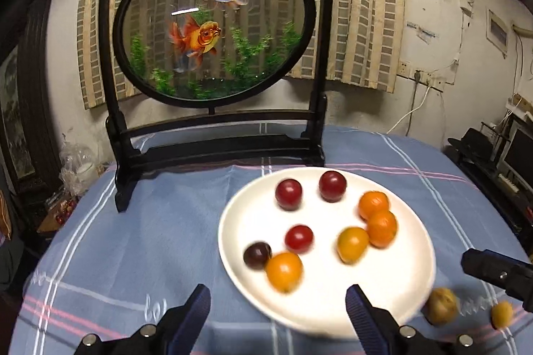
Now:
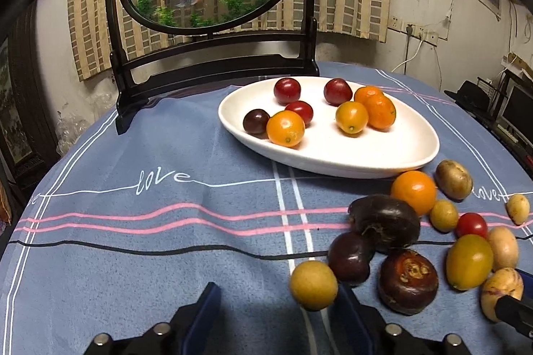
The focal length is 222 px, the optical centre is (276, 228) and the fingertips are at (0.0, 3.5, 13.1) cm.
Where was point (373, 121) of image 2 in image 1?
[373, 240]
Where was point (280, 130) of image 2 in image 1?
[278, 277]
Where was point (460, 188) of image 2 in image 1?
[444, 320]
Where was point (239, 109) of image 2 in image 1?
[240, 219]
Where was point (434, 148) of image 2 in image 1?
[429, 274]
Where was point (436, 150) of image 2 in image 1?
[431, 277]
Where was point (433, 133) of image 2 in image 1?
[431, 251]
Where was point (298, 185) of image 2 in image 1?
[291, 334]
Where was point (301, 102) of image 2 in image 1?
[302, 227]
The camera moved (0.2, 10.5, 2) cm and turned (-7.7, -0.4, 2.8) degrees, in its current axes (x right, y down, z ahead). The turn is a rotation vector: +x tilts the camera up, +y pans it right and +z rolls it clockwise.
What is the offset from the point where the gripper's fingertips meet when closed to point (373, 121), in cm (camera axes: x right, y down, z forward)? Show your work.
Same point in image 1: (373, 240)
Lens distortion: too large to triangulate
Estimated depth ≈ 22.6 cm
Right of the camera ≈ 11.5 cm
Down from the camera ≈ -12.8 cm
Offset = (right, down, depth) − fingertips = (11.5, -12.8, 22.6) − (0.0, 3.5, 13.1) = (11.5, -16.3, 9.5) cm
Would closing now pinch that exact spot? no
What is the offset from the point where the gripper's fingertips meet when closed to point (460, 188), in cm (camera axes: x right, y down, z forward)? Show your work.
Same point in image 1: (444, 320)
Lens distortion: too large to triangulate
Estimated depth ≈ 16.1 cm
Right of the camera ≈ 18.1 cm
Down from the camera ≈ -3.9 cm
Offset = (right, down, depth) − fingertips = (18.1, -3.9, 16.1) − (0.0, 3.5, 13.1) = (18.1, -7.4, 3.0) cm
Would closing now pinch that exact spot? no
